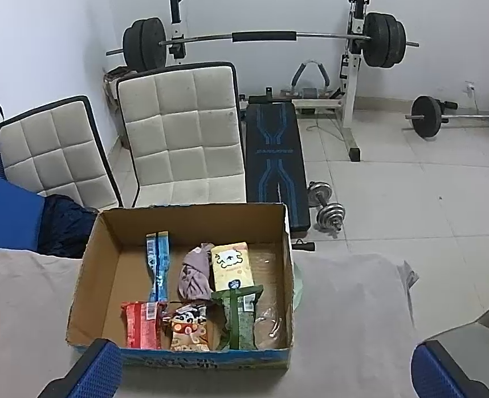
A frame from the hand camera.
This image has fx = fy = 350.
Straight-line distance, the surface at (165, 324) to the surface at (435, 284): 1.26 m.
Straight-line distance, the surface at (176, 385) to the surface at (223, 142): 0.85 m.
Straight-line distance, the surface at (422, 142) to the surface at (398, 109): 0.37 m.
From the camera, the surface at (435, 284) is more distant than the surface at (176, 385) by 0.85 m.
The surface at (165, 324) is at a depth of 0.52 m.
Out of the surface at (422, 142) and the surface at (223, 142), the one further from the camera is the surface at (422, 142).
The surface at (323, 135) has a depth from the camera of 2.12 m.
